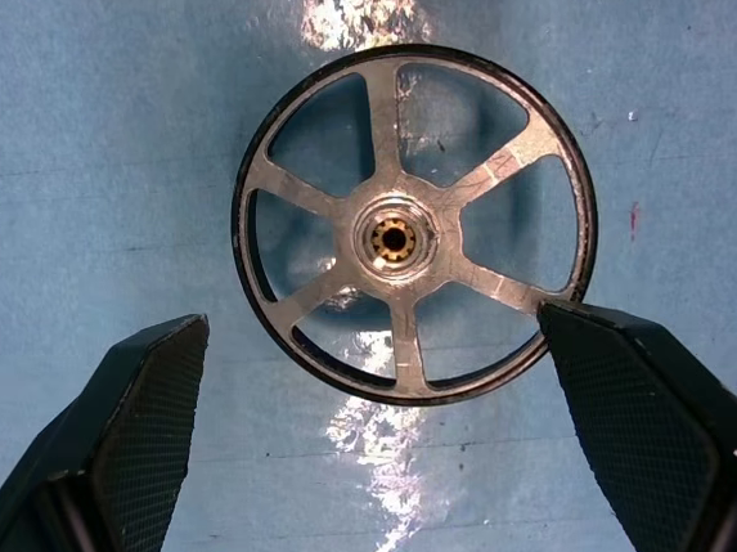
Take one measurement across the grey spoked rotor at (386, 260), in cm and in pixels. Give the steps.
Real span ≈ 8.3 cm
Edge pixels: (311, 371), (514, 76)
Apparent span = √((514 - 311)² + (371 - 76)²) = 358 px
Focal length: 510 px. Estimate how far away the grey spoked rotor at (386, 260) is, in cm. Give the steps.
Distance = focal length × real span / apparent span = 510 × 8.3 / 358 = 11.8 cm
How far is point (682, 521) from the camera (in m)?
0.064
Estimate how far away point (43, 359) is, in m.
0.161
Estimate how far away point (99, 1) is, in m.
0.132
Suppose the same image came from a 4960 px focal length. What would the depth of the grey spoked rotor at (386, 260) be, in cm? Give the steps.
Distance = focal length × real span / apparent span = 4960 × 8.3 / 358 = 115.0 cm
